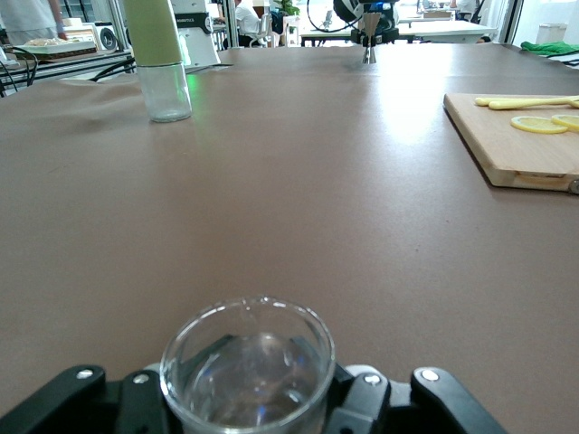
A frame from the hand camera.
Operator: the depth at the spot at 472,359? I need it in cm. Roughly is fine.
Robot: 16 centimeters
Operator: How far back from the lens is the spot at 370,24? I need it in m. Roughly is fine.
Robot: 0.85 meters
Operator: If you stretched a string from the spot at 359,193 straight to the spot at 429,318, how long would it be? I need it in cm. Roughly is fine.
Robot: 15 centimeters
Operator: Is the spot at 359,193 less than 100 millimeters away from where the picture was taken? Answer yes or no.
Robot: no
